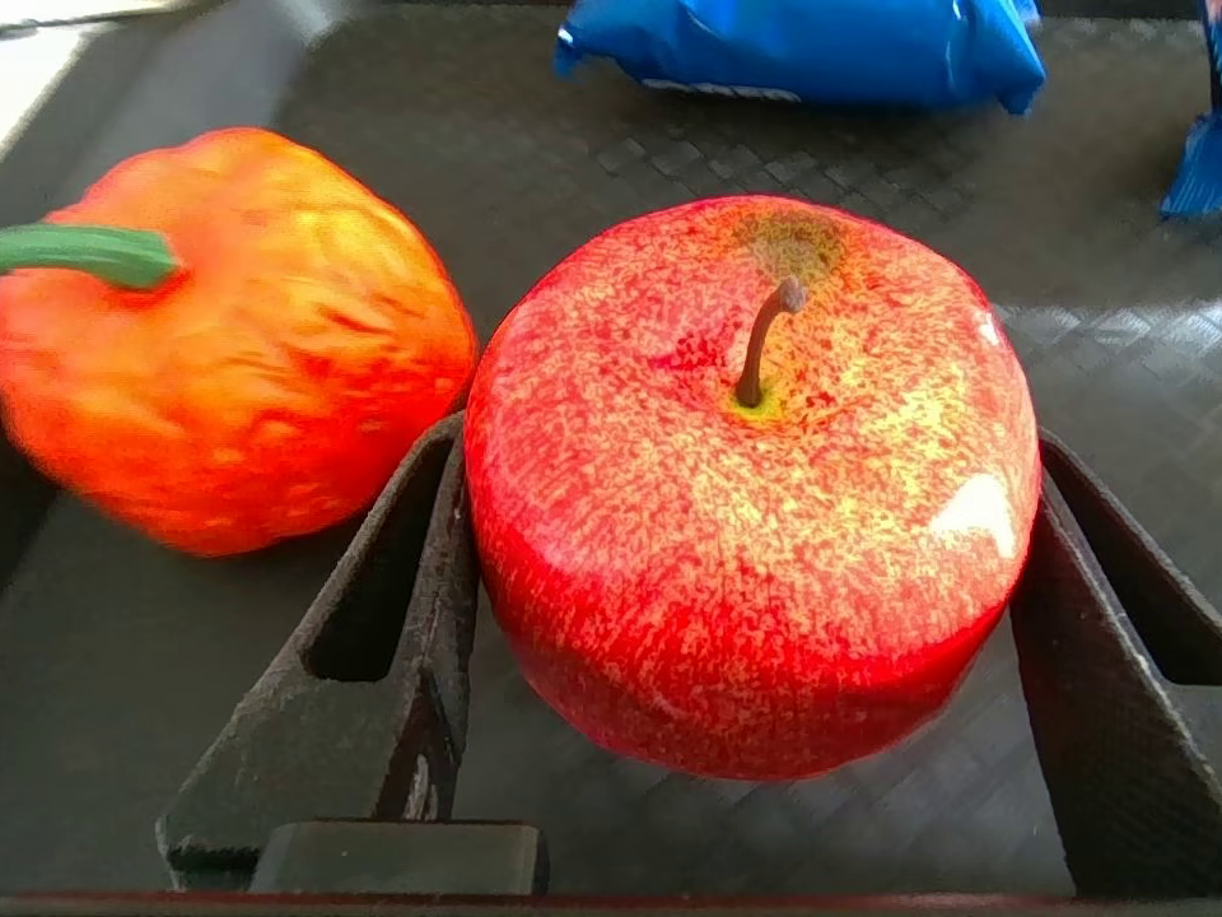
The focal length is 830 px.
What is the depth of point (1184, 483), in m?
0.167
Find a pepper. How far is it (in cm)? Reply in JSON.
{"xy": [222, 339], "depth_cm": 13.4}
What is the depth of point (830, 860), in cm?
14.0
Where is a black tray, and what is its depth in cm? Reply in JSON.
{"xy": [108, 713], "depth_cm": 16.8}
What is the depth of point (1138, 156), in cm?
20.9
